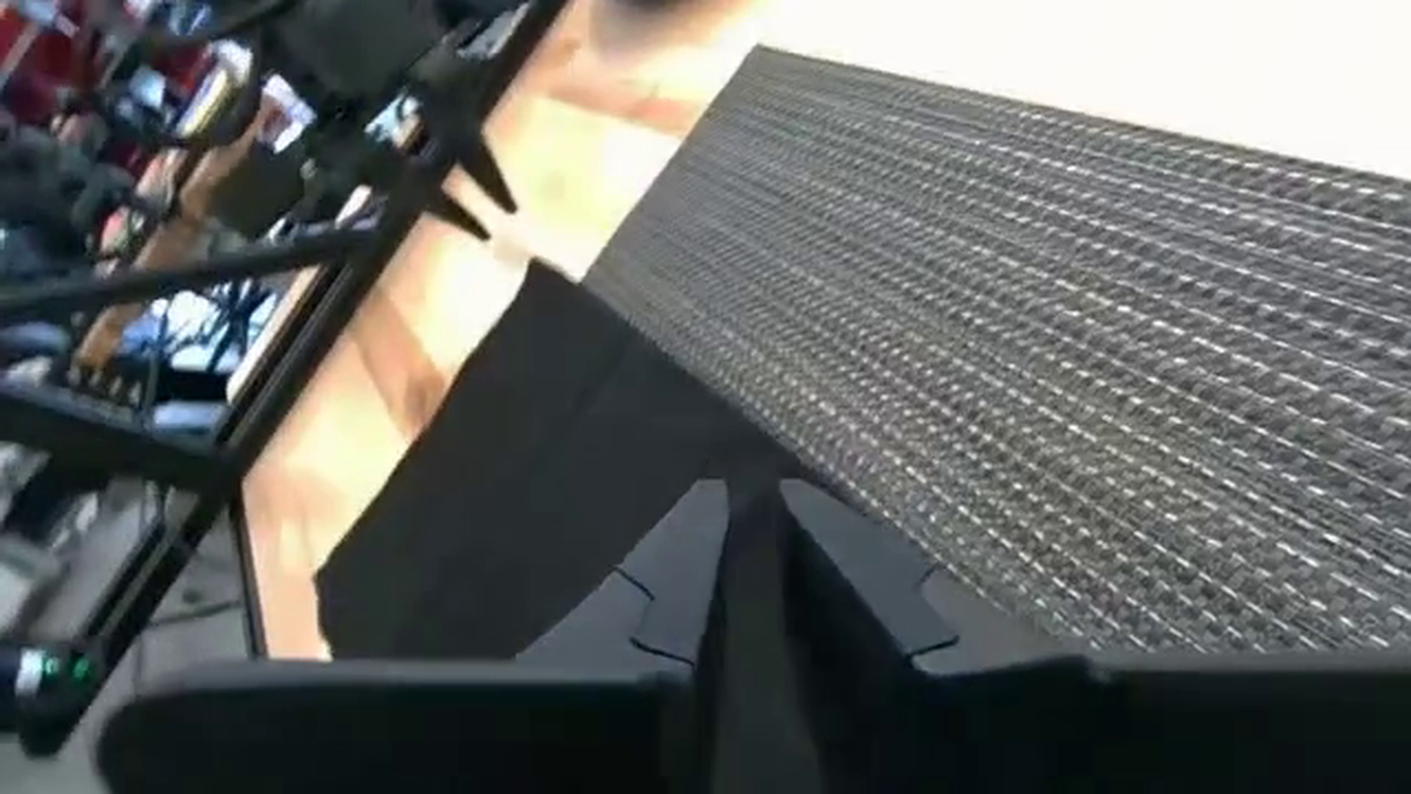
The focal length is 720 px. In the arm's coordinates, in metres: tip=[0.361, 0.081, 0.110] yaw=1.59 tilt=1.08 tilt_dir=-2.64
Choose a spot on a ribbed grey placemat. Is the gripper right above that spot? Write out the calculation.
Ribbed grey placemat: at (1050, 312)
Going straight down, the gripper lands at: (1035, 643)
Gap right in the picture ≈ 0.026 m
Gap up in the picture ≈ 0.093 m
Picture right, in the arm's axes = (cos(yaw), sin(yaw)) = (cos(1.59), sin(1.59)) = (-0.019, 1.000)
Picture up, in the arm's axes = (-sin(yaw), cos(yaw)) = (-1.000, -0.019)
Move = gap right · picture right + gap up · picture up = 0.026 · (-0.019, 1.000) + 0.093 · (-1.000, -0.019) = (-0.093, 0.024) m
New position = tip + move = (0.361, 0.081) + (-0.093, 0.024) = (0.268, 0.105) m
Length of the move = √((-0.093)² + 0.024²) = 0.096 m
Lined up (within 0.02 m)? 0.096 ≥ 0.02, so no
